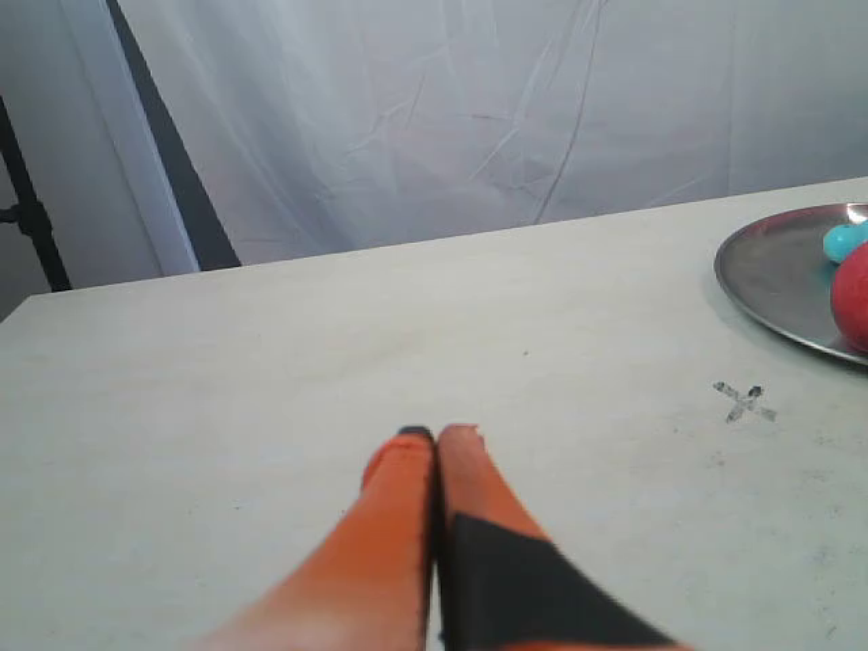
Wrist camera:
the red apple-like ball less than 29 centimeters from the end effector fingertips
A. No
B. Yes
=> A
